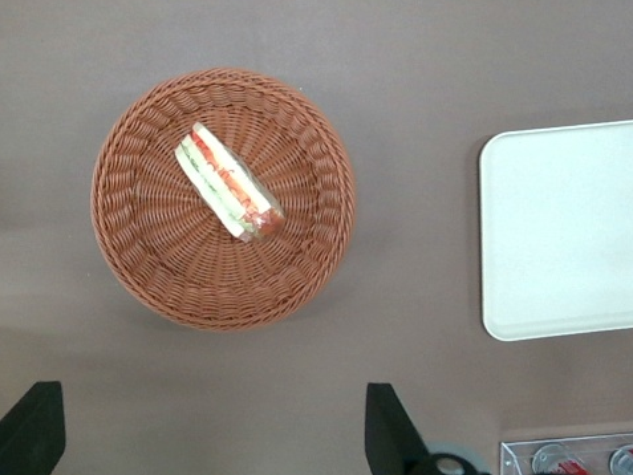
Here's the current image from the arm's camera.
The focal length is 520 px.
How wide is the round reddish-brown wicker basket from the gripper's point of view? Tell me briefly. Answer: Just about 0.293 m.
Estimate the distance between the camera and the cream tray. Answer in a sentence. Answer: It's 0.645 m away.
